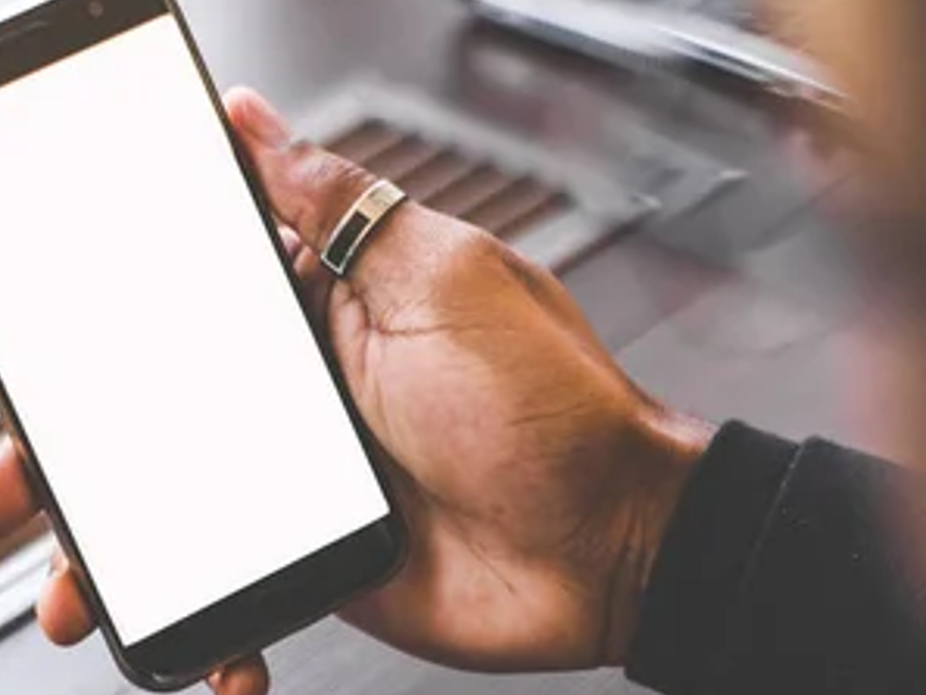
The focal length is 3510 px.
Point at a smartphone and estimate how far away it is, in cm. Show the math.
Position in the image: (138, 322)
Opposite edges: (1, 17), (275, 640)
Size in pixels = sqrt((275 - 1)^2 + (640 - 17)^2) = 681 px
True size ≈ 15.6 cm
Distance from the camera = focal length * true size / size in pixels = 3510 * 15.6 / 681 = 80.4 cm
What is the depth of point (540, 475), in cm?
81.9
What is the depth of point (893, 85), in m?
0.494
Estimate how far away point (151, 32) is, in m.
0.809
